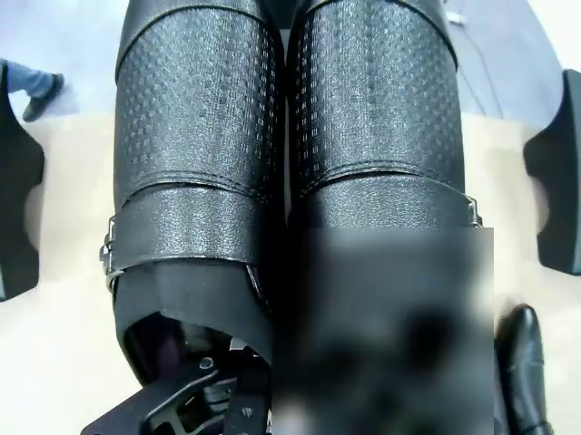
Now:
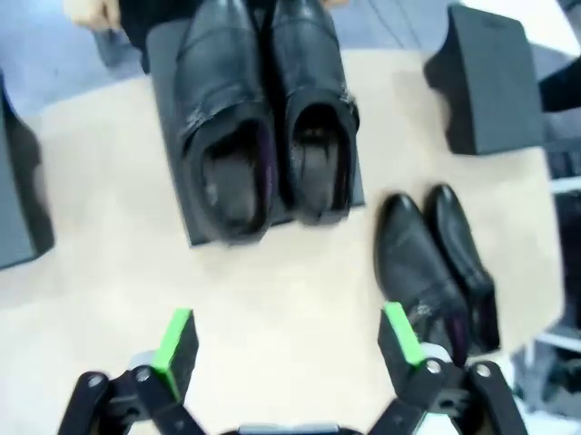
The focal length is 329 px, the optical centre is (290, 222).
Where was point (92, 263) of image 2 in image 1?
[73, 316]
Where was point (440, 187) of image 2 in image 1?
[523, 309]
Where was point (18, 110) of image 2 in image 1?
[77, 107]
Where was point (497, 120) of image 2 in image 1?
out of view
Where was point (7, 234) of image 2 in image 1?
out of view
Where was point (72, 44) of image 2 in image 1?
hidden
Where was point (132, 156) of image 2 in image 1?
hidden
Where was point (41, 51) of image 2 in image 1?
[111, 52]
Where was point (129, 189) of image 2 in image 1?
hidden
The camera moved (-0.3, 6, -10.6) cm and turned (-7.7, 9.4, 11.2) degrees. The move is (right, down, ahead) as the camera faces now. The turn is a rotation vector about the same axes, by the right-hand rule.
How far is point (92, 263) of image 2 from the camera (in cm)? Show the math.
Match in image 1: (73, 316)
Lens distortion: too large to triangulate
Depth ≈ 37.2 cm
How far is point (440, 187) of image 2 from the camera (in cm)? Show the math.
Match in image 1: (523, 309)
Lens distortion: too large to triangulate
Depth ≈ 44.9 cm
